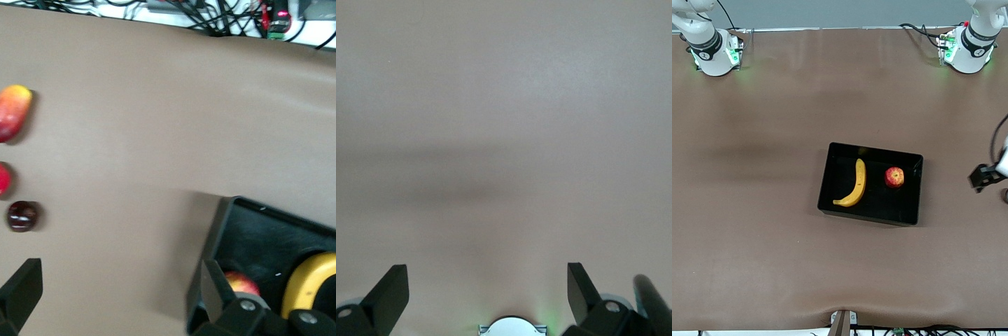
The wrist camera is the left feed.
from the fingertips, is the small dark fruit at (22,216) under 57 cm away Yep
